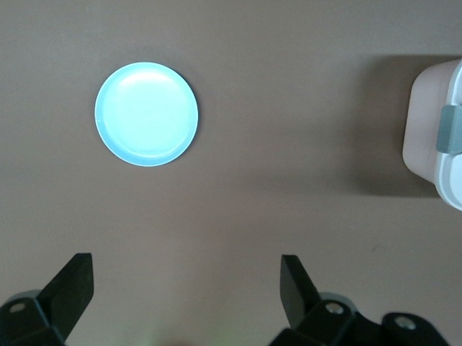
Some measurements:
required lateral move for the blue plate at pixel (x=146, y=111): Left
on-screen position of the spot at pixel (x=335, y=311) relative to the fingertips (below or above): Below
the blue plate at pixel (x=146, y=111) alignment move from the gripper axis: 9.9 cm left, 10.0 cm up
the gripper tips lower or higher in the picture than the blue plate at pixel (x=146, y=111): Lower
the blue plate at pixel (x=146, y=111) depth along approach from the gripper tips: 42.5 cm
